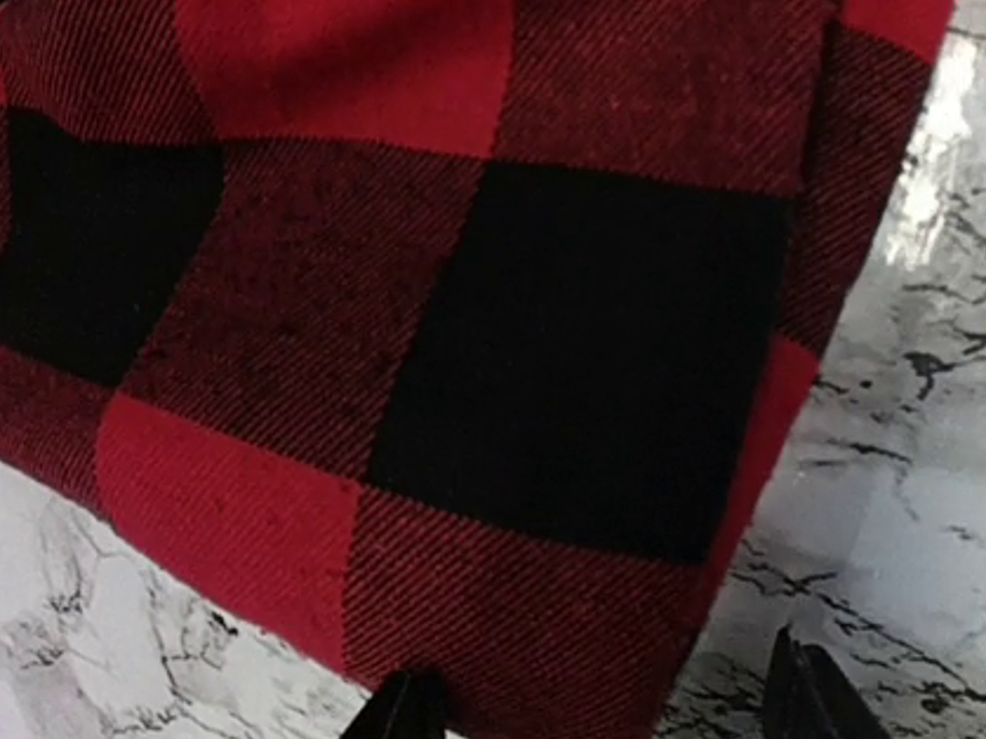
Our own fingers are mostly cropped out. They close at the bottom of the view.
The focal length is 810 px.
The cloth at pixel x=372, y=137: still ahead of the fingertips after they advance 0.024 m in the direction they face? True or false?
true
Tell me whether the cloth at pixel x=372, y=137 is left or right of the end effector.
left
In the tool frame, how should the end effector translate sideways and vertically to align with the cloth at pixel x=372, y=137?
0.027 m to the left, 0.062 m up
